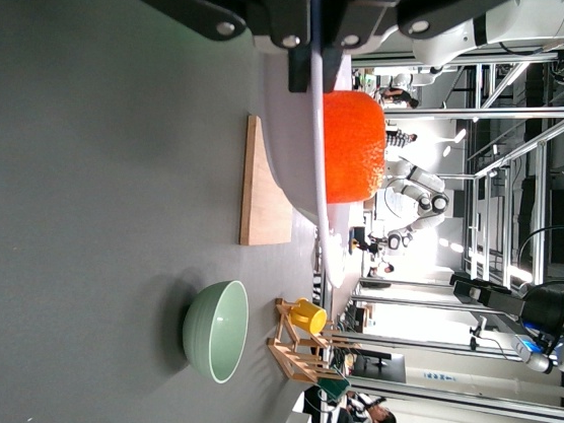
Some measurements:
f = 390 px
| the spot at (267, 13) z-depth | 4.1 inches. |
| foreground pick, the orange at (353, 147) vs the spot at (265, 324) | The orange at (353, 147). |
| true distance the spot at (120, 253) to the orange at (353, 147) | 11.5 inches. |
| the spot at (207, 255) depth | 22.9 inches. |
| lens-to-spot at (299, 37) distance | 4.5 inches. |
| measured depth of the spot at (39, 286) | 11.9 inches. |
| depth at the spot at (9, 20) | 10.3 inches. |
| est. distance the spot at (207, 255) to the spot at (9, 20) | 14.9 inches. |
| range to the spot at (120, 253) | 15.4 inches. |
